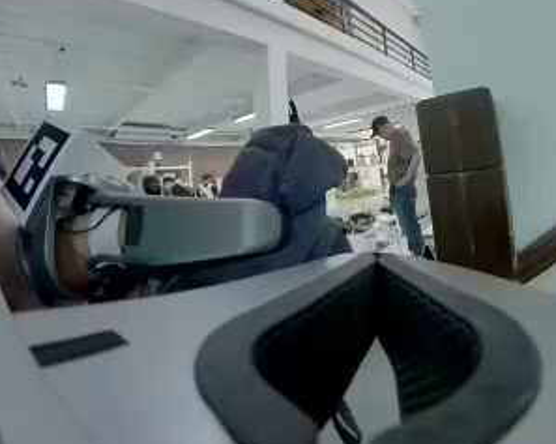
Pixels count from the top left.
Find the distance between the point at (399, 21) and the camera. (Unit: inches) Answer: Depth: 162.6 inches.
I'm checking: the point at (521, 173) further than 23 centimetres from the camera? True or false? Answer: true
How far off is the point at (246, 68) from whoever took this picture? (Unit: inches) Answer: I'd estimate 116.2 inches.
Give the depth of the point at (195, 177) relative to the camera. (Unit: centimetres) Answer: That's 671.0 centimetres.
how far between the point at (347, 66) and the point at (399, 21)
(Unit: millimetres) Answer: Around 2550 millimetres.
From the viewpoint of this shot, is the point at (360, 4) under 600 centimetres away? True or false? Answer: true
